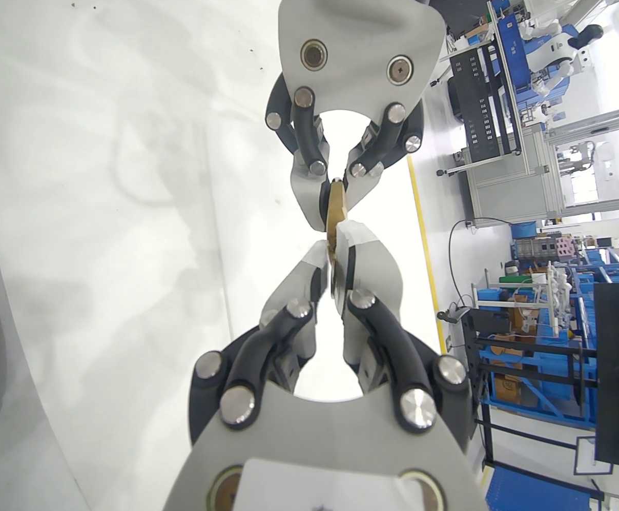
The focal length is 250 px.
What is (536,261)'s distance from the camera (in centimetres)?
464.1

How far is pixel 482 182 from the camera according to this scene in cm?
271.5

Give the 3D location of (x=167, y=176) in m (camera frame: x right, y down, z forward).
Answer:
(-0.131, -0.074, 0.222)

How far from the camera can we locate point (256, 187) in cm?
27.9

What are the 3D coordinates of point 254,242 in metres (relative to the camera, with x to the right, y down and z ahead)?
(-0.059, -0.015, 0.274)

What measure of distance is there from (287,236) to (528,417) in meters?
3.499

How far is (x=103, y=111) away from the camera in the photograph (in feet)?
0.629

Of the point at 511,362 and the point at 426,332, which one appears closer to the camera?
the point at 426,332

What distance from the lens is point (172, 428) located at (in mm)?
219

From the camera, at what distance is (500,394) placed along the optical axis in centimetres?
249.2

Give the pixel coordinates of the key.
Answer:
[333,276]

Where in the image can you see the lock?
[336, 208]

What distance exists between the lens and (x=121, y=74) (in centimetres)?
19.8

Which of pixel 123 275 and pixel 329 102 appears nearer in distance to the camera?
pixel 329 102

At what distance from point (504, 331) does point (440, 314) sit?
21.97 inches

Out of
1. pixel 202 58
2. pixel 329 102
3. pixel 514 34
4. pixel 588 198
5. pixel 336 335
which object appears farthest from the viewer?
pixel 588 198

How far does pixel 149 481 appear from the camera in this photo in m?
0.205

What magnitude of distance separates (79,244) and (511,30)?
3.130 m

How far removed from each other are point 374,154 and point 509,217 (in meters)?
3.368
